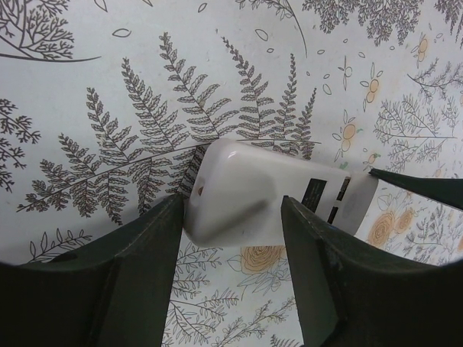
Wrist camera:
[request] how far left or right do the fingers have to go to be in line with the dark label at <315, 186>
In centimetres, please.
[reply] 4.9cm right, roughly.
